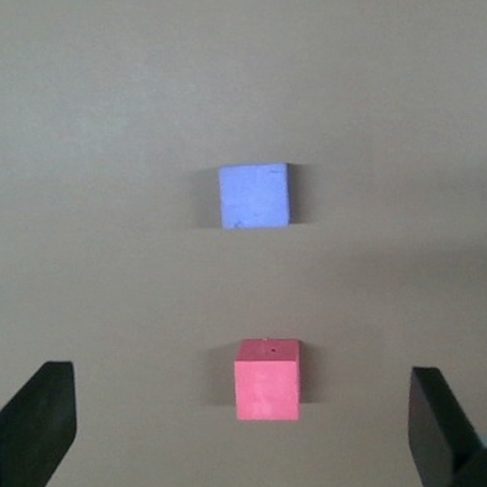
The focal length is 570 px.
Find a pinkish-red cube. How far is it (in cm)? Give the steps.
Location: (267, 380)
Opposite edges: (266, 339), (266, 420)
Apparent span = 420 - 339 = 81 px
Real span ~ 7.9 cm
Depth = focal length * real span / apparent span = 570 * 7.9 / 81 = 55.6 cm
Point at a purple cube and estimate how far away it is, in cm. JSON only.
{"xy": [255, 194], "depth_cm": 52.7}
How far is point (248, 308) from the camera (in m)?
0.600
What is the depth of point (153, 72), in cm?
58.6
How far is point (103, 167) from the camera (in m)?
0.596
